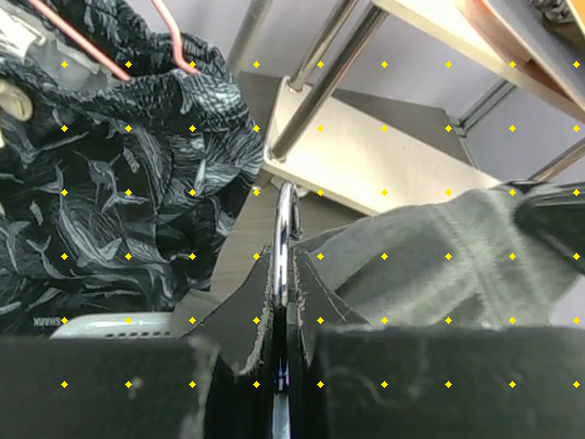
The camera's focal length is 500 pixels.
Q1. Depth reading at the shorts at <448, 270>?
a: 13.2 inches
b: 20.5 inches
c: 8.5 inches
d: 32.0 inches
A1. c

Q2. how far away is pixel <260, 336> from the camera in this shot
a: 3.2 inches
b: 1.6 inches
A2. a

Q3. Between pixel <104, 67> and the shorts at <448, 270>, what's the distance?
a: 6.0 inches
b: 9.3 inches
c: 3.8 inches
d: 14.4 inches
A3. b

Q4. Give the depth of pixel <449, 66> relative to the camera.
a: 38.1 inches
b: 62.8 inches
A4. a

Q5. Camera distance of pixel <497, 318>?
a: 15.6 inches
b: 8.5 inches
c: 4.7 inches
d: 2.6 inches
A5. b

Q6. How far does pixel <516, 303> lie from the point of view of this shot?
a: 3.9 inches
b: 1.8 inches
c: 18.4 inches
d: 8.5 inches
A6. d

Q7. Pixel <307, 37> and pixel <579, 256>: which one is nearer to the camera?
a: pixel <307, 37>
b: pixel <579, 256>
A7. b

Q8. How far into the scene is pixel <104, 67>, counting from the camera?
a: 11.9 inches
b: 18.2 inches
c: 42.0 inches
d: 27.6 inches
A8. a

